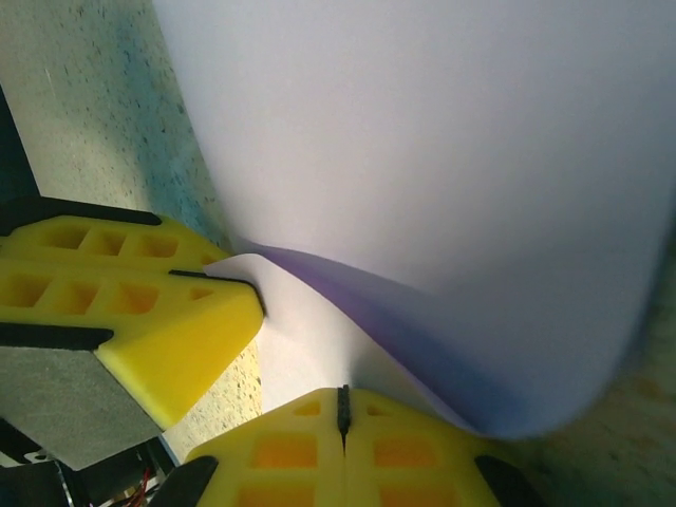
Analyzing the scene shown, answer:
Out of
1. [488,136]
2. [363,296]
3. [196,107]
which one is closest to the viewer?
[488,136]

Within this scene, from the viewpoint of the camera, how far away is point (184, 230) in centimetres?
12.0

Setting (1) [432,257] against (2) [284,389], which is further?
(2) [284,389]

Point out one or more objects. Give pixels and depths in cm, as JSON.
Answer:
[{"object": "paper", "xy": [423, 138], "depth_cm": 5.9}]

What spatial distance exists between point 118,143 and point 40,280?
10.8cm

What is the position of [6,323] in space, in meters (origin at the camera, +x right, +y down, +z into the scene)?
(-0.067, 0.013, 0.083)

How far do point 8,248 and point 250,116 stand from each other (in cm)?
6.8

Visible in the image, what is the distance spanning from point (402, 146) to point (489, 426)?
0.047m

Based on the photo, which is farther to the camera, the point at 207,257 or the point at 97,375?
the point at 207,257

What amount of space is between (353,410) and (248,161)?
6.0 centimetres

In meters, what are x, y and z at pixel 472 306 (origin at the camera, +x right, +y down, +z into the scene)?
(0.020, 0.007, 0.062)

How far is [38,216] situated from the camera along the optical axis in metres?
0.111

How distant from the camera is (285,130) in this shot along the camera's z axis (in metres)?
0.082

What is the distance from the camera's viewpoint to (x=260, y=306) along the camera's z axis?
0.113 meters

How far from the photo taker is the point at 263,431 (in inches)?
2.77

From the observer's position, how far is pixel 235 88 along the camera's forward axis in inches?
3.59

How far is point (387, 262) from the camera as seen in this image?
0.239 ft

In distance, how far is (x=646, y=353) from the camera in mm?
46
